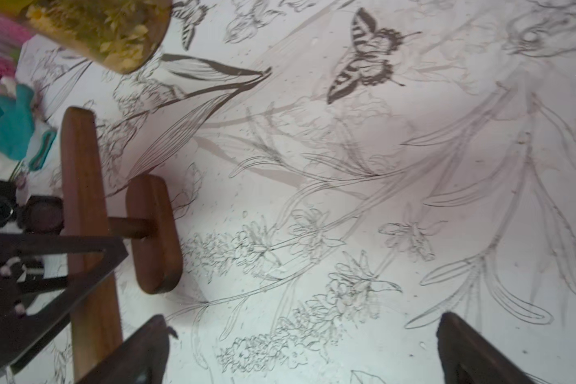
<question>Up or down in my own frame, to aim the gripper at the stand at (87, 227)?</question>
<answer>For pointing at the stand at (87, 227), the required vertical shift in the gripper's frame is down.</answer>
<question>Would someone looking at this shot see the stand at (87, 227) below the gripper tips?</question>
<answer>No.</answer>
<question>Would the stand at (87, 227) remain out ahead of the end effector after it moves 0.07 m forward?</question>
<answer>yes</answer>
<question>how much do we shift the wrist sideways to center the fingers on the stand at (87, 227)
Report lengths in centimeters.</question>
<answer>Compared with the fingertips, the stand at (87, 227) sits off to the side by 18.1 cm left.</answer>
